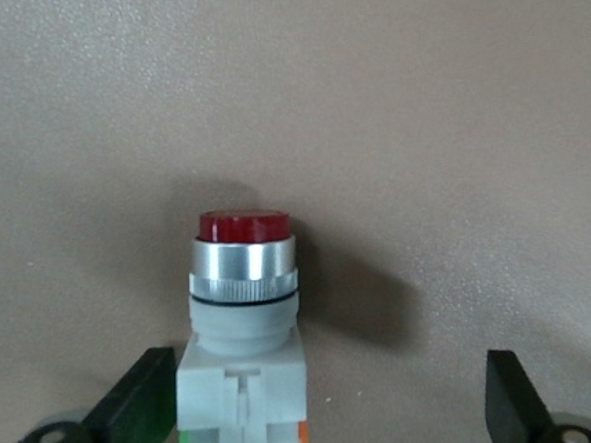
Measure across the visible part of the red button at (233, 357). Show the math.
Physical size: about 3.0 cm
Edges: (181, 359), (304, 355)
Apparent size = sqrt((304 - 181)^2 + (359 - 355)^2) = 123 px
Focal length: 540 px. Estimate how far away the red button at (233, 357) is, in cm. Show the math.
Distance from the camera = focal length * physical size / apparent size = 540 * 3.0 / 123 = 13.2 cm
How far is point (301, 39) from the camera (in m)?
0.16
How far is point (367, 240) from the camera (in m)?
0.17
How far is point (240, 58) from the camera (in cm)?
15.5
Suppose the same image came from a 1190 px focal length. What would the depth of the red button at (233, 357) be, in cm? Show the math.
Distance from the camera = focal length * physical size / apparent size = 1190 * 3.0 / 123 = 29.0 cm
